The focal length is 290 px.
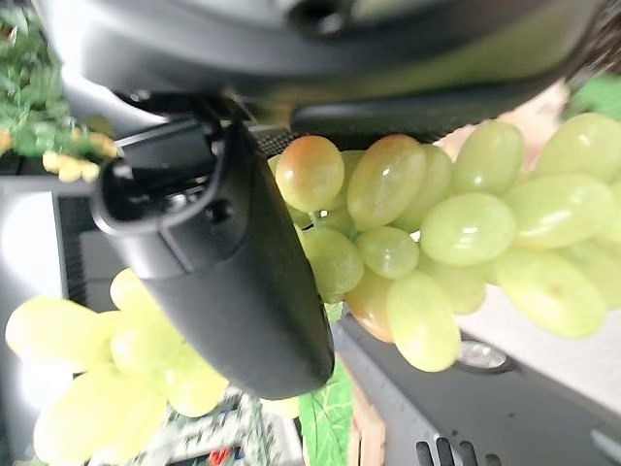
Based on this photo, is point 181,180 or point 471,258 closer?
point 181,180

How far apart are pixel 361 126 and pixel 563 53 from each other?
3.7 cm

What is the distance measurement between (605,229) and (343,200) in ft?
0.26

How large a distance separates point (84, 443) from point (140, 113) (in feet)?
0.27

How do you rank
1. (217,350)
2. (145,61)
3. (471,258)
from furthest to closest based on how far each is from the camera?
(471,258) > (217,350) > (145,61)

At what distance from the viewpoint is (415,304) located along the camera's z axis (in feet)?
0.30

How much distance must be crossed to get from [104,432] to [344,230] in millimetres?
92

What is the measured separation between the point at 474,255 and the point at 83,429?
119 mm

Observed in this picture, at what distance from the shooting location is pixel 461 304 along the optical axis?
3.91 inches

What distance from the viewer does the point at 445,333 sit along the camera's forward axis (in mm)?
89

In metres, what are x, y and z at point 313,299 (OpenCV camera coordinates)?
(0.002, 0.016, 0.082)

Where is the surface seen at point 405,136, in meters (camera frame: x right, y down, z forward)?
(0.029, -0.031, 0.087)

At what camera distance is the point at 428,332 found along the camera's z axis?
0.288ft

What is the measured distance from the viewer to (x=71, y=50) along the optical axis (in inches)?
1.65

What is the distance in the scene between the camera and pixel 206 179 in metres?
0.06

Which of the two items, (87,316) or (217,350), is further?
(87,316)

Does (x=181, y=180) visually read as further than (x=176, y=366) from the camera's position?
No

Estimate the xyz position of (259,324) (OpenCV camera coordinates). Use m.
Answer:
(-0.011, 0.018, 0.064)

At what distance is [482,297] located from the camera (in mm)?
100

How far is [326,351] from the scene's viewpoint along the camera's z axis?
8.6cm

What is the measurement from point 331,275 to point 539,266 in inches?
2.52

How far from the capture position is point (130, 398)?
8.5cm

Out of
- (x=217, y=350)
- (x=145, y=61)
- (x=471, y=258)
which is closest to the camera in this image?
(x=145, y=61)
